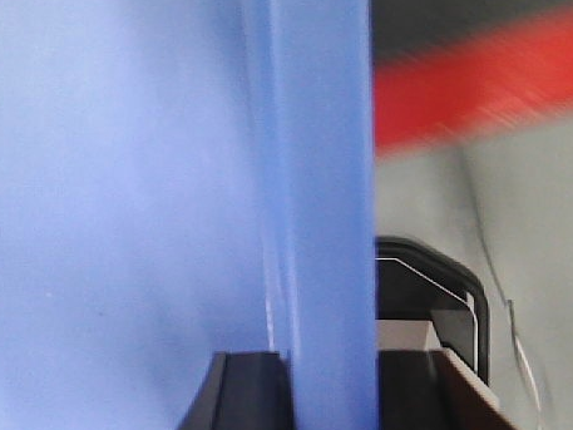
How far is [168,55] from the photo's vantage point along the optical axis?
183mm

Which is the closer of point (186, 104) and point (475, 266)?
point (186, 104)

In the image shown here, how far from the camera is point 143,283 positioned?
188mm

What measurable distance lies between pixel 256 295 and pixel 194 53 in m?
0.077

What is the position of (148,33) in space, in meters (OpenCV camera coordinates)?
(-0.039, -0.052, 0.182)

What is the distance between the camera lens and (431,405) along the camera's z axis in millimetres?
96

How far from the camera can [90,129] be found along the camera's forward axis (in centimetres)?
17.7

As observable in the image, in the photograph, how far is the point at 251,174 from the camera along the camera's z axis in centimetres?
19.2

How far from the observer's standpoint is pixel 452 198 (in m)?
1.097

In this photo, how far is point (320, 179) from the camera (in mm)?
89

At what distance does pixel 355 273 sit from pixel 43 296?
0.118m

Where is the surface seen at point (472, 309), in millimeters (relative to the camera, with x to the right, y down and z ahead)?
(343, 175, 1130)

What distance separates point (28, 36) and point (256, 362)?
128 mm

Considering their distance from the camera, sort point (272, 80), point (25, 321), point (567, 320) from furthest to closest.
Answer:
point (567, 320)
point (25, 321)
point (272, 80)

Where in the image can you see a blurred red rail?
(551,59)

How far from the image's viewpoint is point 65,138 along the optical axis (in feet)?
0.583

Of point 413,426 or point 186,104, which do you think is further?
point 186,104

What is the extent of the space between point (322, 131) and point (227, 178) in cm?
10.5
